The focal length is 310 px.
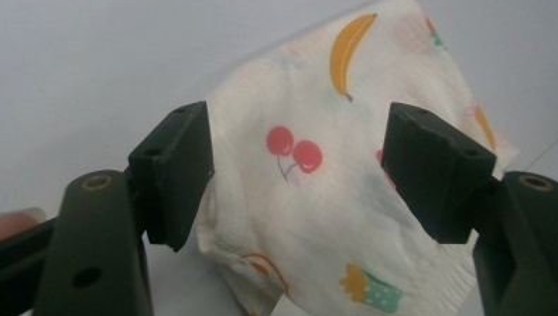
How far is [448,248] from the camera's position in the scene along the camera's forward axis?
133 mm

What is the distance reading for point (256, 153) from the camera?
0.425 ft

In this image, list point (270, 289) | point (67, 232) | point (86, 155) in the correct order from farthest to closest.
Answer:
point (86, 155) → point (270, 289) → point (67, 232)

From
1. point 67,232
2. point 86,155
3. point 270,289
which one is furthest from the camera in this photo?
point 86,155

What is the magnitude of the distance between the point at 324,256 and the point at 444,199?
5.1cm

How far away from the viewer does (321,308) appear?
0.362 feet

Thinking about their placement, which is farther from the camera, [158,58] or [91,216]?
[158,58]

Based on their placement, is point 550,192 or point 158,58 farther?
point 158,58

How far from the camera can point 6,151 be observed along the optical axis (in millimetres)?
132

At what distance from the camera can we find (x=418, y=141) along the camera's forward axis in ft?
0.307

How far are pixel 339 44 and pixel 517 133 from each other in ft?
0.399

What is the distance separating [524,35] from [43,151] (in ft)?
0.937

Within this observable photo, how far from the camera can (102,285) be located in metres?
0.050

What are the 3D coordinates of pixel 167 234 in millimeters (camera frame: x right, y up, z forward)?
(-30, -21, 82)

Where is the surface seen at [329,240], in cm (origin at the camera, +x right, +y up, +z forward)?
(2.0, -3.3, 12.2)

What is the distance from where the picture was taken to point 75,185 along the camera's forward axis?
0.246 feet

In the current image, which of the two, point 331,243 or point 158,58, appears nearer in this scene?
point 331,243

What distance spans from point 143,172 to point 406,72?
0.142 meters

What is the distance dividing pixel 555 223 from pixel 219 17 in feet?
0.537

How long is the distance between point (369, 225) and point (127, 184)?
9.6 cm

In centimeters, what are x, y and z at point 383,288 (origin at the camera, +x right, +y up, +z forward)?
(4.1, -5.2, 12.1)

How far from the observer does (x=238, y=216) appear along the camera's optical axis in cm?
10.9

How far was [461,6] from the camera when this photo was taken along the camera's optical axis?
0.196m
